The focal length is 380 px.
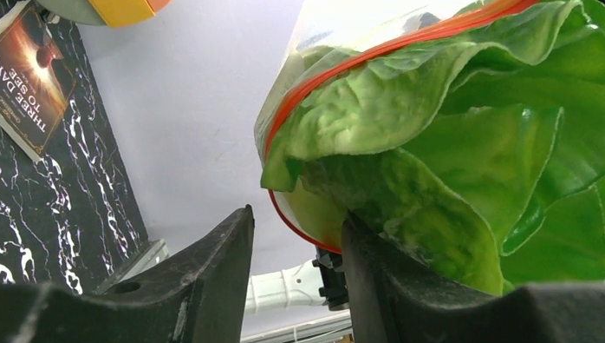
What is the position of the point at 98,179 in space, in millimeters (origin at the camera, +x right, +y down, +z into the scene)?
(-356, 14, 648)

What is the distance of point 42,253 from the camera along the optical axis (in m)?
0.47

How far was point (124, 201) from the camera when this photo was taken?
72.6cm

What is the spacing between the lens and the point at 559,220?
0.440 ft

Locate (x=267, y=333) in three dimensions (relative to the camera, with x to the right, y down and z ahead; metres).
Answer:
(-0.082, 0.379, 0.879)

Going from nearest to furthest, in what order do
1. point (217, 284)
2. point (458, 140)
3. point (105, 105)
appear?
point (217, 284)
point (458, 140)
point (105, 105)

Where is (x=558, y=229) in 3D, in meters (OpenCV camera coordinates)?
(0.093, 0.021, 0.135)

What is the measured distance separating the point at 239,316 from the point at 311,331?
32.20 inches

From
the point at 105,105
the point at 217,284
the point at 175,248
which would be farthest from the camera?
the point at 175,248

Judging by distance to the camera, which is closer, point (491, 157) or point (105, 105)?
point (491, 157)

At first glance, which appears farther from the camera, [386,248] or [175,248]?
[175,248]

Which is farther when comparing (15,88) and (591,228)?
(15,88)

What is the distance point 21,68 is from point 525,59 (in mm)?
601

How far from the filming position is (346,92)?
0.402 feet

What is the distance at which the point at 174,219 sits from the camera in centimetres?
82.7

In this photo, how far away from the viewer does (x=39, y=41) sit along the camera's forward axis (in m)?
0.55

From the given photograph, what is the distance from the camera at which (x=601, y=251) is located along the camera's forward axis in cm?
13.2

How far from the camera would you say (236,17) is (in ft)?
2.51

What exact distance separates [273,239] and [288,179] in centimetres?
73.2

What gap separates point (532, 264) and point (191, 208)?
765mm

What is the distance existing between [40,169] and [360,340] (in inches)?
21.77

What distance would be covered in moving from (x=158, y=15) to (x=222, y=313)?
0.80 metres

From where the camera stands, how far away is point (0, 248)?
410 mm
